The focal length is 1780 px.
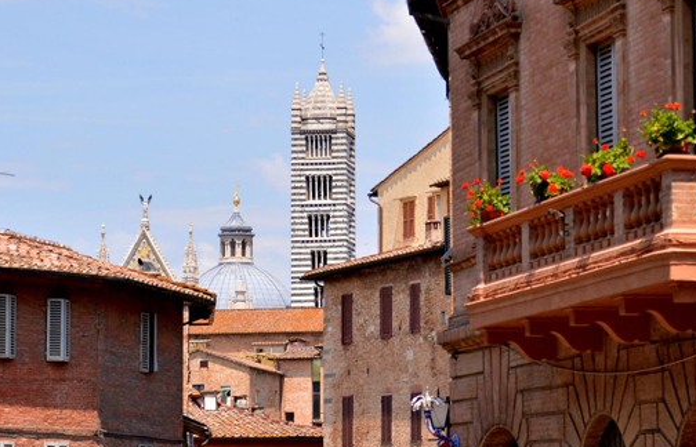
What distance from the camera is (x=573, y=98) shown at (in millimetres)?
23802

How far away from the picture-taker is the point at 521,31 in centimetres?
2567

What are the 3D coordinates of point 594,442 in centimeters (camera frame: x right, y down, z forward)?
(324, 287, 2327)

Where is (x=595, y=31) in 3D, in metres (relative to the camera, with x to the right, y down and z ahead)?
(3.25, -2.52, 23.17)

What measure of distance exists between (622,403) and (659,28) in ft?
15.5

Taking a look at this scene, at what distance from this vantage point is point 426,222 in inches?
2744

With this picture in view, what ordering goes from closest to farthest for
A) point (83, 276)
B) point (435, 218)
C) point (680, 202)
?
1. point (680, 202)
2. point (83, 276)
3. point (435, 218)

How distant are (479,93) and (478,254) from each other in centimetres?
373

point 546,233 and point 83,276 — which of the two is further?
point 83,276

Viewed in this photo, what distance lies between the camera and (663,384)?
21.1 m

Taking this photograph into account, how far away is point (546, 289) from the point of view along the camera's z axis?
2140 cm

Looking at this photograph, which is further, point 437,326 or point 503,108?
point 437,326

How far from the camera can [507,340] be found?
23.7m

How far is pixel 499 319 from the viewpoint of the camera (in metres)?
22.9

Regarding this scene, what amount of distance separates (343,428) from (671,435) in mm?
47008

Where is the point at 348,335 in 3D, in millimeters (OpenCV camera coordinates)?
(30, 4232, 66982)

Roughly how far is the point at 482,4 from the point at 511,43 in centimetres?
147

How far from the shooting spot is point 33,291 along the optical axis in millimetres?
45406

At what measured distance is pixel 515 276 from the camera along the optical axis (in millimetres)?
22771

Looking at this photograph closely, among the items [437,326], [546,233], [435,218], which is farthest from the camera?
[435,218]

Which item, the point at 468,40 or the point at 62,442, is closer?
the point at 468,40

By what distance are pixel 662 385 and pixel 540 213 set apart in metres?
2.61

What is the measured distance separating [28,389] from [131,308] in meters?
4.29
